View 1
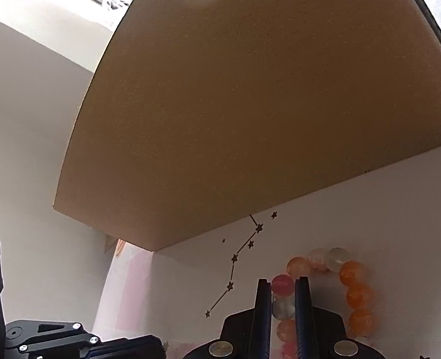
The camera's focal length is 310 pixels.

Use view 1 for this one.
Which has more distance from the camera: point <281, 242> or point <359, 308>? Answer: point <281, 242>
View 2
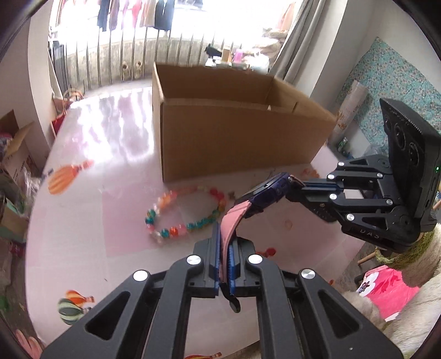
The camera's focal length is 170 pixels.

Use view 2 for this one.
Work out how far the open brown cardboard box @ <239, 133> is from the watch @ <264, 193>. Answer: 11.3 centimeters
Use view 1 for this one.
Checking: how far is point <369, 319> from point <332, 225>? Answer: 6.7 centimeters
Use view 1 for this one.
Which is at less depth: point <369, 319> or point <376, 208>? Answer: point <369, 319>
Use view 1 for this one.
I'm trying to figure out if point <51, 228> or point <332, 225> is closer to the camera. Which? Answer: point <332, 225>
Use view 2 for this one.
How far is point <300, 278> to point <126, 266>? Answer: 17.9 centimeters
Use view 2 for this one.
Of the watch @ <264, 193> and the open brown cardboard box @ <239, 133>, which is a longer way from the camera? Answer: the open brown cardboard box
